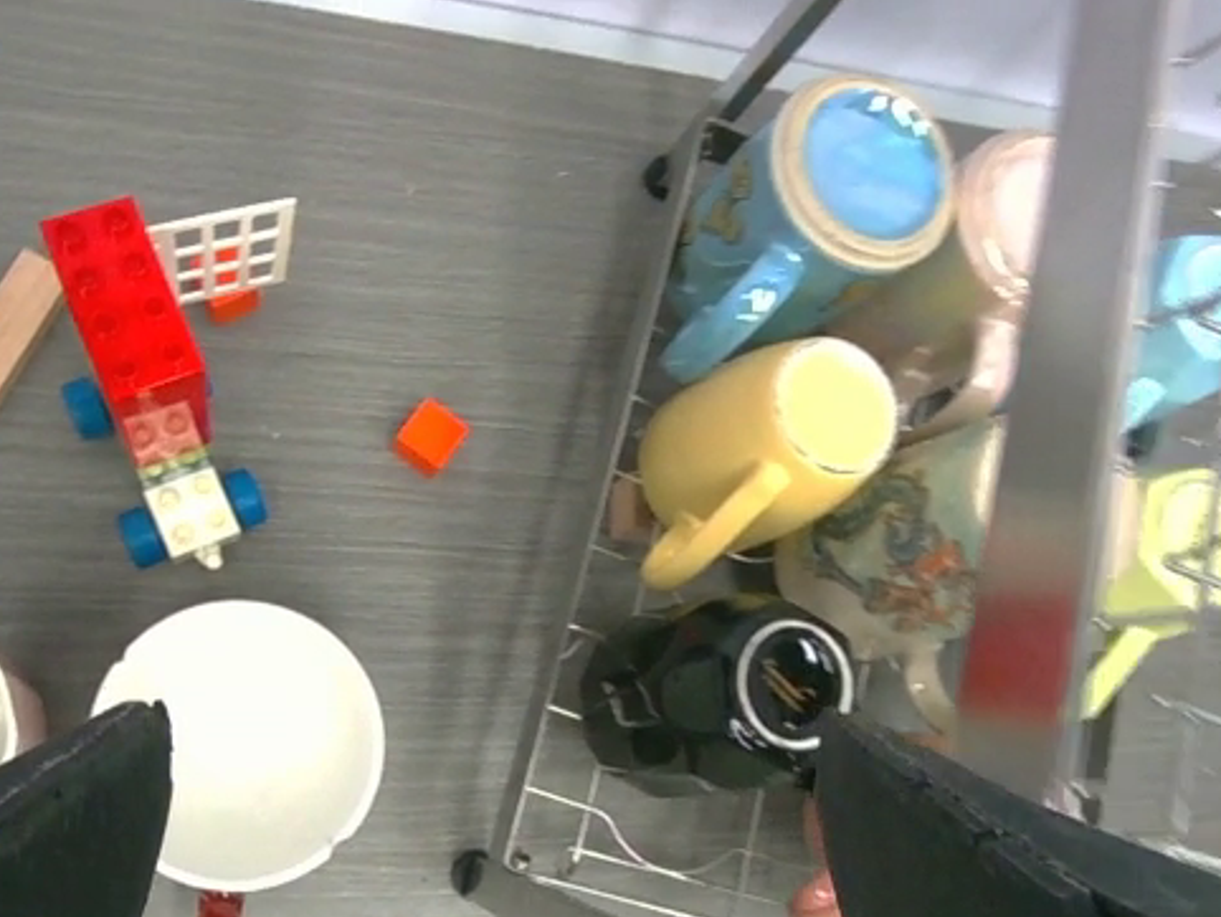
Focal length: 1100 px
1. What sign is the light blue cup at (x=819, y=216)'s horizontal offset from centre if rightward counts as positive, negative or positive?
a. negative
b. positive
b
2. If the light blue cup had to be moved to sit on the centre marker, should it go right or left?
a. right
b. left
b
